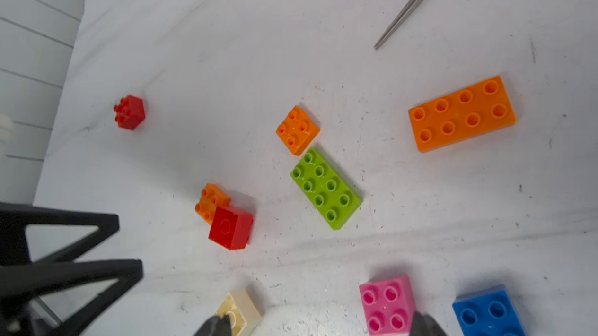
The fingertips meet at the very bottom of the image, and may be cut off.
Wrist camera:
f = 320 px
Does the direction the gripper faces take it within 5 centimetres of the pink square plastic brick near (387, 297)? -> No.
how much further does the gripper need to advance to be level with the pink square plastic brick near (387, 297)
A rough figure will do. Don't use digits. -> Nine centimetres.
Which way is the blue brick near (485, 312), left or right of the gripper jaws? -> Right.
How far should the end effector advance along its axis to be level with the blue brick near (485, 312)? A rough figure will do. Don't use digits. -> Seven centimetres.
